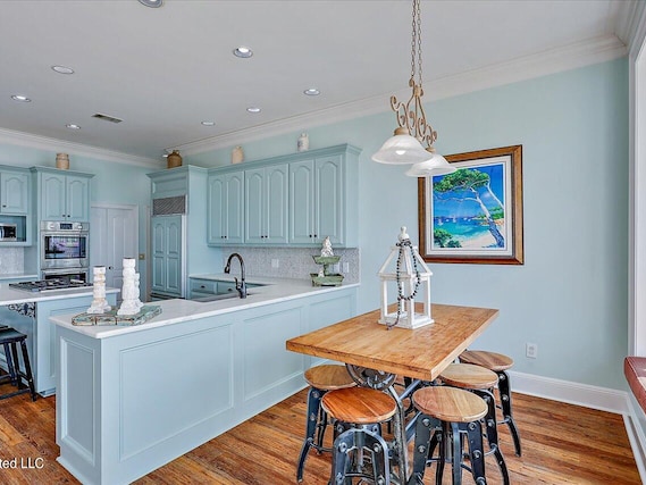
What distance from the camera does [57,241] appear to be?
5012mm

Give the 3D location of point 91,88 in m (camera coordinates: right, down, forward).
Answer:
(-2.19, -1.46, 3.54)

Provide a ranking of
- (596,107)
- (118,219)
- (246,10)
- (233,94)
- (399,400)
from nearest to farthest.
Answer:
(399,400) < (246,10) < (596,107) < (233,94) < (118,219)

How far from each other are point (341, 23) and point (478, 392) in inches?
96.8

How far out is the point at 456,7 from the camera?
8.02 feet

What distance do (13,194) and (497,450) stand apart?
586cm

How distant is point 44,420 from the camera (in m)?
2.68

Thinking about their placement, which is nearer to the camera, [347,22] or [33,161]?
[347,22]

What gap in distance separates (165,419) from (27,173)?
14.7ft

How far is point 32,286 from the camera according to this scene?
327cm

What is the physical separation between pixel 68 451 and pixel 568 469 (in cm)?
281

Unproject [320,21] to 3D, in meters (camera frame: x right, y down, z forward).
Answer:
(-0.02, -1.48, 2.56)

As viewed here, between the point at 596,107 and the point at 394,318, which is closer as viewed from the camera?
the point at 394,318

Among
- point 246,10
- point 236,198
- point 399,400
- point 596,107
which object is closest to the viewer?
point 399,400

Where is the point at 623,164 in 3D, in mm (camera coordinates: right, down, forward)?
(2186, -570, 2876)

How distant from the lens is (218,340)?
8.18 ft

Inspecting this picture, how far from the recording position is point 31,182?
16.2ft

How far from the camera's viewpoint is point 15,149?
4979 mm

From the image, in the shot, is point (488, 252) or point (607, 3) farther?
point (488, 252)

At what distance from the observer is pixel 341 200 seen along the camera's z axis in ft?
13.0

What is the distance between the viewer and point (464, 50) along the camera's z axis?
3.01 m

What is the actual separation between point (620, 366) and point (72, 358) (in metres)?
3.70

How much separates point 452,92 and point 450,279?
1721 millimetres
